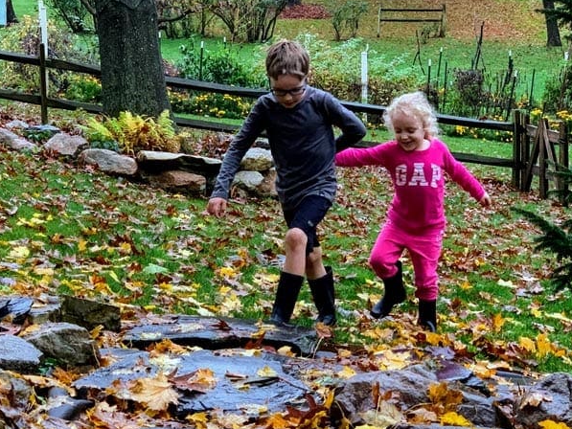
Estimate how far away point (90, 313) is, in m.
5.430
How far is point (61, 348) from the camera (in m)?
4.684
